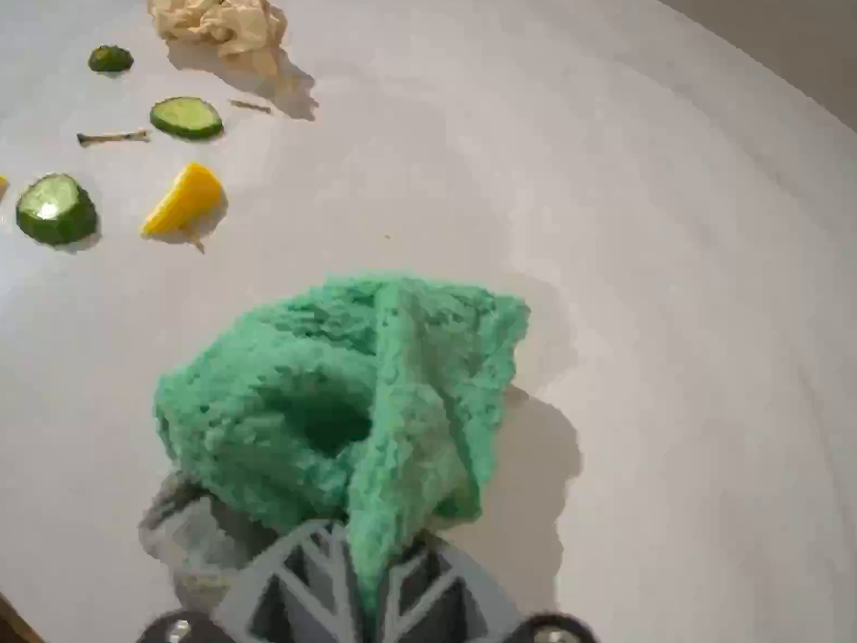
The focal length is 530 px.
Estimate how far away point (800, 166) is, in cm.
39.3
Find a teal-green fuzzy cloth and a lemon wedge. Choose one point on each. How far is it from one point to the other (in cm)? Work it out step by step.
Teal-green fuzzy cloth: at (348, 399), depth ≈ 10.3 cm
Lemon wedge: at (196, 191), depth ≈ 18.9 cm
Gap in the image plane ≈ 9.3 cm
Depth gap = 18.9 - 10.3 = 8.6 cm
Distance = sqrt(gap in the image plane^2 + depth gap^2) = sqrt(9.3^2 + 8.6^2) = 12.7 cm
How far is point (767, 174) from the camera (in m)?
0.36
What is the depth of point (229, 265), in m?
0.18
